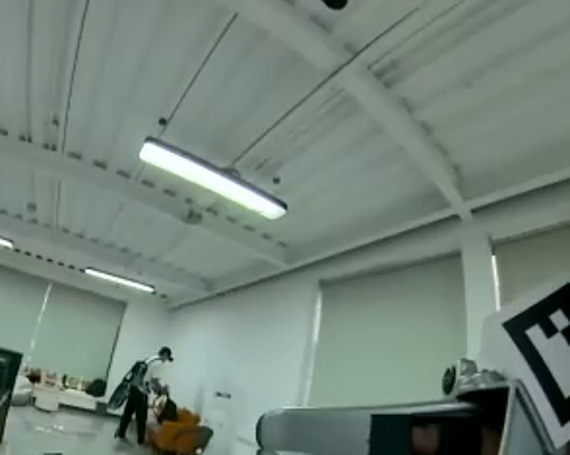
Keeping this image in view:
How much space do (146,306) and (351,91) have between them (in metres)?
4.267

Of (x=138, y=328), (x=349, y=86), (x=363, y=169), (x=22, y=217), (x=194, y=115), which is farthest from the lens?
(x=138, y=328)

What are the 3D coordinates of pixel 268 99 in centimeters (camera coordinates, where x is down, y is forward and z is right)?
(-82.5, 197.2, -7.0)

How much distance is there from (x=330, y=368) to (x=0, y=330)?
15.736ft

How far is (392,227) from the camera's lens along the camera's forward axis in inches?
110.83

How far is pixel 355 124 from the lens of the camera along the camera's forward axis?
2.134 meters

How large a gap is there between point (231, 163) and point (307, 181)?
0.676 metres

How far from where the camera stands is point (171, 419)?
10.902ft

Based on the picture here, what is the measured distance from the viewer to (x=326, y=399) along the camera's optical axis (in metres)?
2.760

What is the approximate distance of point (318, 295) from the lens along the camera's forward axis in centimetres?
344.0

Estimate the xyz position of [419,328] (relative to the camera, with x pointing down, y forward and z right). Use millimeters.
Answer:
(806, 2600, 1223)

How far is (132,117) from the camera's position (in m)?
2.008

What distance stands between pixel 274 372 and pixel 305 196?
1.989 meters

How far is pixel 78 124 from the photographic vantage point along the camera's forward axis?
1.985 meters

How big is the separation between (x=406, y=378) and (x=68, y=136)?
354.8 centimetres

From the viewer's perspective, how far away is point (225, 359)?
386.6cm

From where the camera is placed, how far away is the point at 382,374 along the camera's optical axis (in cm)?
258.2

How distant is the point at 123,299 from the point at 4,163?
9.529 ft

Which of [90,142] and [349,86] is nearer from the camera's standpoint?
[349,86]

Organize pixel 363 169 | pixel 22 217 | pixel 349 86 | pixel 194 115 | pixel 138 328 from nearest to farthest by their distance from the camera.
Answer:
pixel 349 86 → pixel 194 115 → pixel 363 169 → pixel 22 217 → pixel 138 328

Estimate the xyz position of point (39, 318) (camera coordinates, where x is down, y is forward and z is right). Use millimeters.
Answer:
(1287, 3337, -3761)

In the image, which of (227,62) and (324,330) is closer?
(227,62)

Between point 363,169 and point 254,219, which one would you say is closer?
point 363,169
